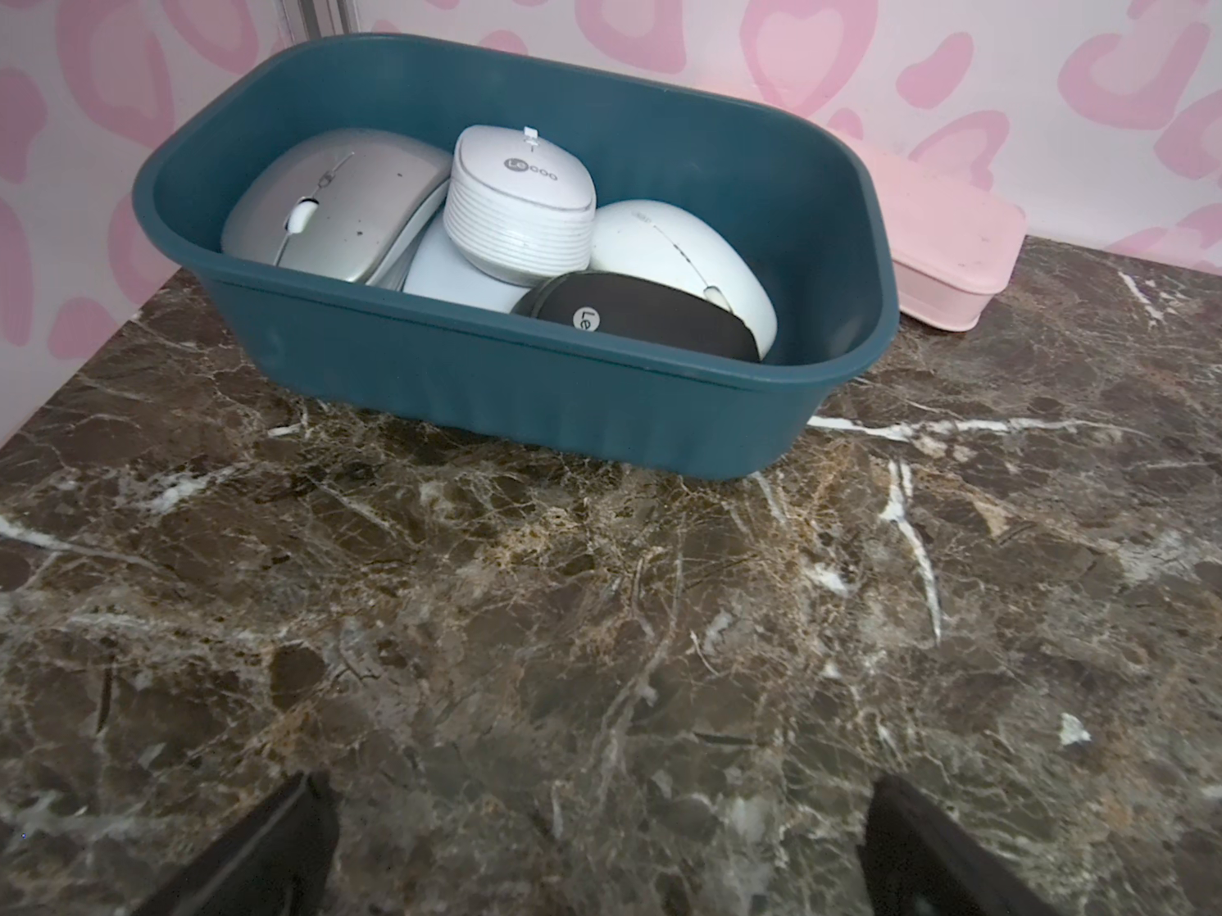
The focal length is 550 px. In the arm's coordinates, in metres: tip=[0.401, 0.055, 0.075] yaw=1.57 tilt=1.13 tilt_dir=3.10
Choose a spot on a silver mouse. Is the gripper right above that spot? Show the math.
Silver mouse: pixel (342, 202)
Spot straight below the gripper: (575, 849)
Offset right in the image ≈ -0.090 m
Offset up in the image ≈ 0.178 m
Image right, in the arm's axes = (cos(yaw), sin(yaw)) = (cos(1.57), sin(1.57)) = (0.001, 1.000)
Image up, in the arm's axes = (-sin(yaw), cos(yaw)) = (-1.000, 0.001)
Move = offset right × image right + offset up × image up = -0.090 × (0.001, 1.000) + 0.178 × (-1.000, 0.001) = (-0.178, -0.090) m
Target = tip + move = (0.401, 0.055) + (-0.178, -0.090) = (0.223, -0.035) m
Length of the move = √((-0.178)² + (-0.090)²) = 0.199 m
Lined up (within 0.02 m)? 0.199 ≥ 0.02, so no
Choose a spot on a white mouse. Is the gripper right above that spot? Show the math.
White mouse: pixel (652, 240)
Spot straight below the gripper: (575, 849)
Offset right in the image ≈ 0.027 m
Offset up in the image ≈ 0.208 m
Image right, in the arm's axes = (cos(yaw), sin(yaw)) = (cos(1.57), sin(1.57)) = (0.001, 1.000)
Image up, in the arm's axes = (-sin(yaw), cos(yaw)) = (-1.000, 0.001)
Move = offset right × image right + offset up × image up = 0.027 × (0.001, 1.000) + 0.208 × (-1.000, 0.001) = (-0.208, 0.027) m
Target = tip + move = (0.401, 0.055) + (-0.208, 0.027) = (0.193, 0.082) m
Length of the move = √((-0.208)² + 0.027²) = 0.210 m
Lined up (within 0.02 m)? 0.210 ≥ 0.02, so no
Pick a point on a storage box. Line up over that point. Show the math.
Storage box: pixel (494, 374)
Spot straight below the gripper: (575, 849)
Offset right in the image ≈ -0.030 m
Offset up in the image ≈ 0.113 m
Image right, in the arm's axes = (cos(yaw), sin(yaw)) = (cos(1.57), sin(1.57)) = (0.001, 1.000)
Image up, in the arm's axes = (-sin(yaw), cos(yaw)) = (-1.000, 0.001)
Move = offset right × image right + offset up × image up = -0.030 × (0.001, 1.000) + 0.113 × (-1.000, 0.001) = (-0.113, -0.030) m
Target = tip + move = (0.401, 0.055) + (-0.113, -0.030) = (0.288, 0.025) m
Length of the move = √((-0.113)² + (-0.030)²) = 0.117 m
Lined up to begin with (within 0.02 m)? 0.117 ≥ 0.02, so no
